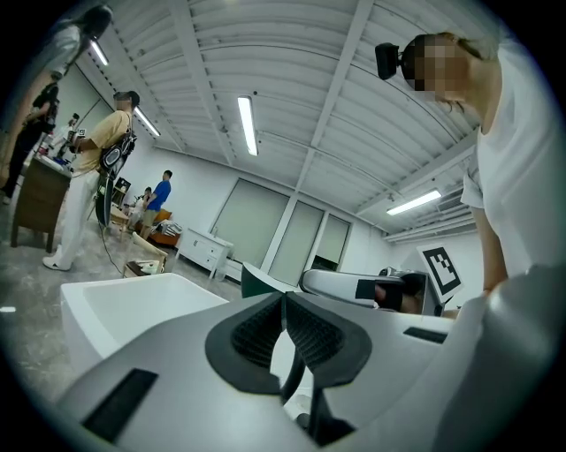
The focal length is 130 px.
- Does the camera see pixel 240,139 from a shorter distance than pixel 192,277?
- Nope
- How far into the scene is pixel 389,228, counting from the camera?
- About 10.4 ft
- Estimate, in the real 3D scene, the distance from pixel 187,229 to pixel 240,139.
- About 7.6 ft
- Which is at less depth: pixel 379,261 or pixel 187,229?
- Pixel 187,229
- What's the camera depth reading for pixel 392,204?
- About 8.1 ft
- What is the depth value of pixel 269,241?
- About 10.9 ft
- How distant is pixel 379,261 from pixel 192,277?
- About 14.9 ft
